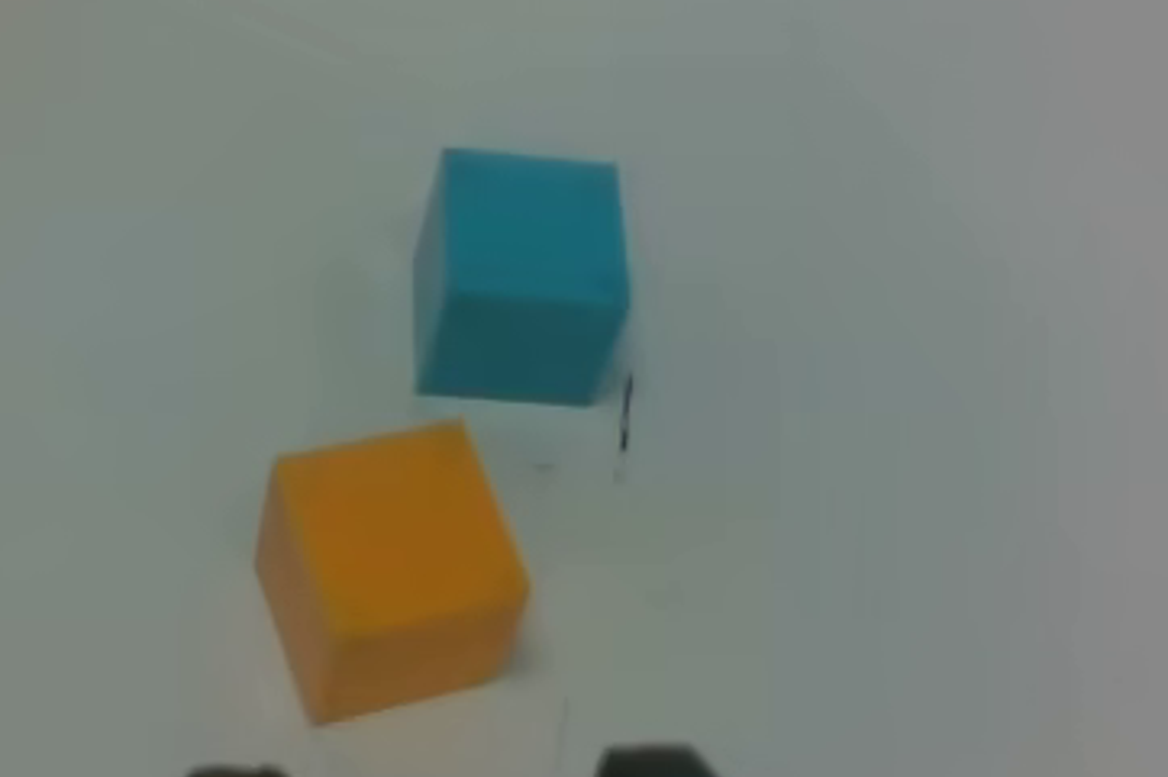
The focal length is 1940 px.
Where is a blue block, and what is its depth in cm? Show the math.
Position in the image: (524, 265)
Endpoints: (512, 402), (533, 155)
Size in pixels = √((533 − 512)² + (402 − 155)²) = 248 px
Actual size ≈ 5.6 cm
Depth = focal length × actual size / size in pixels = 1940 × 5.6 / 248 = 43.8 cm
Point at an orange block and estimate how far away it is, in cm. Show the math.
Position in the image: (388, 565)
Endpoints: (359, 442), (425, 698)
Size in pixels = √((425 − 359)² + (698 − 442)²) = 264 px
Actual size ≈ 5.3 cm
Depth = focal length × actual size / size in pixels = 1940 × 5.3 / 264 = 38.9 cm
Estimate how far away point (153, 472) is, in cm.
41.9
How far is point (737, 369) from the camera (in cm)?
45.9
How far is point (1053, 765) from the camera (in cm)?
40.5
